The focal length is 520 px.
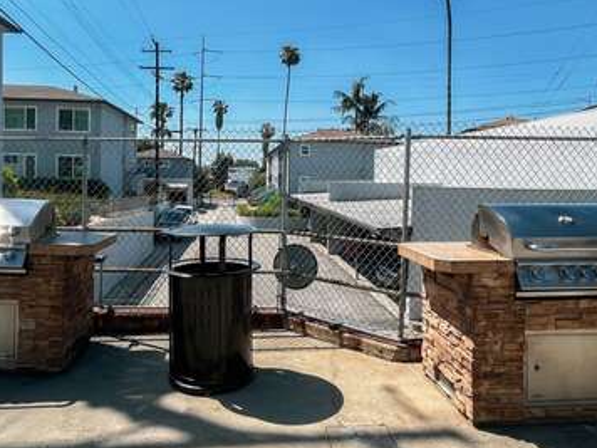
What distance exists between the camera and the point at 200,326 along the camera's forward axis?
12.8ft

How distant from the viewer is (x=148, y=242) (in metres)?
15.4

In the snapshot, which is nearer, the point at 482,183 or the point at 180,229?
the point at 180,229

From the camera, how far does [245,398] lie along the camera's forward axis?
3.92 m

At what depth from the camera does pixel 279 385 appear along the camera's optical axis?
417cm

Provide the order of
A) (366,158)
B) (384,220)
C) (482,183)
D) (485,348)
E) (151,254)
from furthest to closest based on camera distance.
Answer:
(366,158) > (482,183) > (151,254) > (384,220) > (485,348)

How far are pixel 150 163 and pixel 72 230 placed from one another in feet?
120

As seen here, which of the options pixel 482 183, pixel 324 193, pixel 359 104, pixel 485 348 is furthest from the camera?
pixel 359 104

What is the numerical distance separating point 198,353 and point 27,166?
29.4 meters

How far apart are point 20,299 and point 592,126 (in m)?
15.6

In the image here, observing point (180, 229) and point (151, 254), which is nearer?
point (180, 229)

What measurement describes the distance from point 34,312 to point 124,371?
0.88 metres

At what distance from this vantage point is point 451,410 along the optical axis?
3848mm

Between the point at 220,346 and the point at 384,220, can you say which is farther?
the point at 384,220

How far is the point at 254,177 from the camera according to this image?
51.6m

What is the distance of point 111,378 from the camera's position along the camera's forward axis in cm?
422

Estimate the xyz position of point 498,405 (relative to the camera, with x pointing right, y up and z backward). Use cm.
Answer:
(133, -119, -363)

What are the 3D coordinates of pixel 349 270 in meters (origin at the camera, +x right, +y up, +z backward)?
(1.65, -1.50, -17.29)

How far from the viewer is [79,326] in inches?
182

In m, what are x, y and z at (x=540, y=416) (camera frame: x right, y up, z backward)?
(1.62, -1.29, -3.69)

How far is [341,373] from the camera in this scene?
4.47 metres

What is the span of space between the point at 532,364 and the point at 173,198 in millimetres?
9386

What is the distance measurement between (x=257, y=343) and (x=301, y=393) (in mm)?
1176
